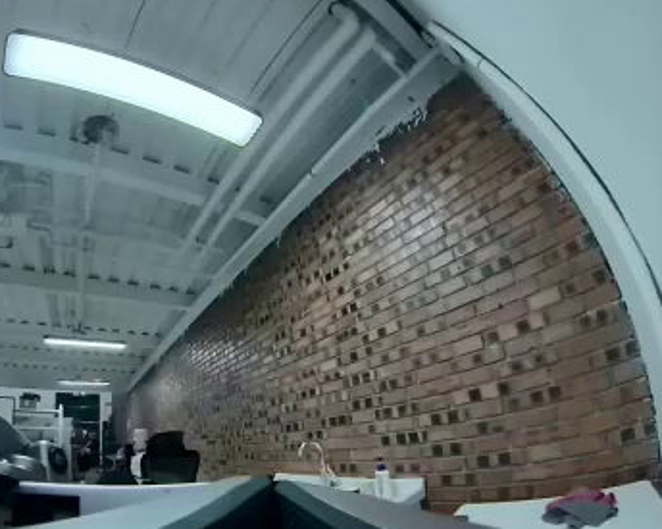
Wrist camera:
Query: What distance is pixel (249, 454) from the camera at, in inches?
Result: About 67.9 in.
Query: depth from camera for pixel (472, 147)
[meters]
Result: About 1.237 m.
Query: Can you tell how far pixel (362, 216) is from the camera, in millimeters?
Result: About 1576 mm.
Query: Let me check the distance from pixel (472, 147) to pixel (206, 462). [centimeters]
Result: About 305.3 cm.
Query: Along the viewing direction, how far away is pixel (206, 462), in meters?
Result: About 2.123 m.
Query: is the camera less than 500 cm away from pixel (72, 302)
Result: Yes.
